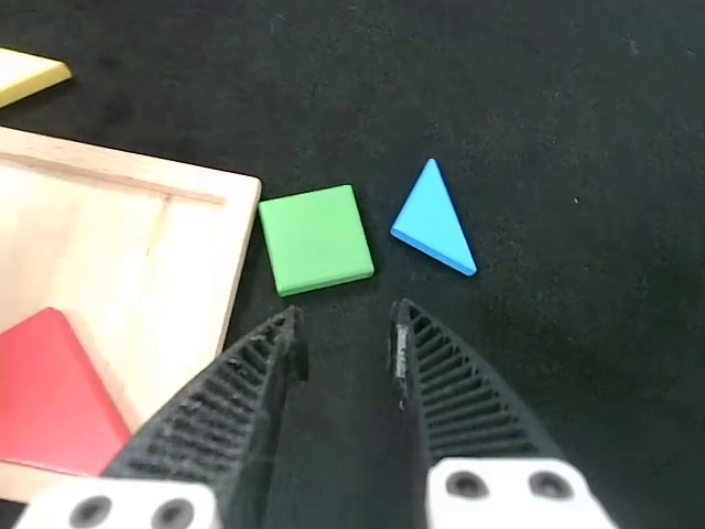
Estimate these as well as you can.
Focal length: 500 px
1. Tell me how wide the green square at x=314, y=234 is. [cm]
Best guess: 3.6 cm.
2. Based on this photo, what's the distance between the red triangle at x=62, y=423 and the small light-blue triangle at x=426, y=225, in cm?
My estimate is 14.0 cm.
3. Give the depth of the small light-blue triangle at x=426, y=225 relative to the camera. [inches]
Around 7.3 in.
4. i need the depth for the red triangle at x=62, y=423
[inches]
That's 6.4 in.
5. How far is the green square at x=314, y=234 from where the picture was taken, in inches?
I'd say 7.2 in.
